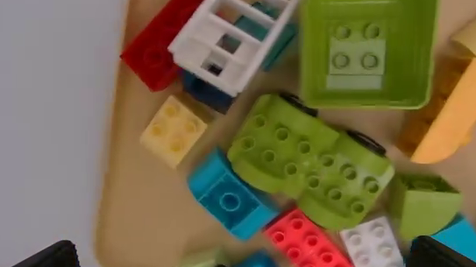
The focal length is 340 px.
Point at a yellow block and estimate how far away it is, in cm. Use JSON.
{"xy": [175, 131], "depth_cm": 21.9}
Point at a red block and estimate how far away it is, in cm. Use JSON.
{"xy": [158, 38], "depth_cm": 20.9}
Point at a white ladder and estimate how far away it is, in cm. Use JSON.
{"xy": [245, 12], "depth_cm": 17.6}
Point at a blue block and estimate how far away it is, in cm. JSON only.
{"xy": [463, 243], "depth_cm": 20.6}
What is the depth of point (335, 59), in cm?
19.8
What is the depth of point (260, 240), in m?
0.248
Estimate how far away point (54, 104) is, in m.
0.255
